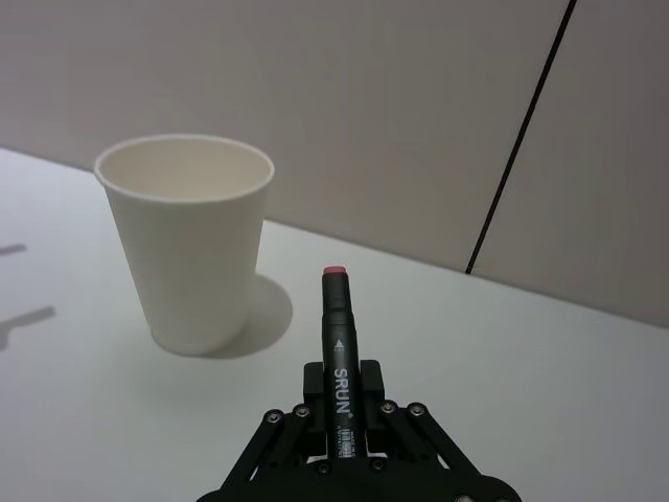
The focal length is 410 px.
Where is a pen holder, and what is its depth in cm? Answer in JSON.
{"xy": [193, 251], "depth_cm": 21.8}
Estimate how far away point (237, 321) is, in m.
0.274
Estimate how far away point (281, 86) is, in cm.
33.2
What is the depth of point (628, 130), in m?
0.280
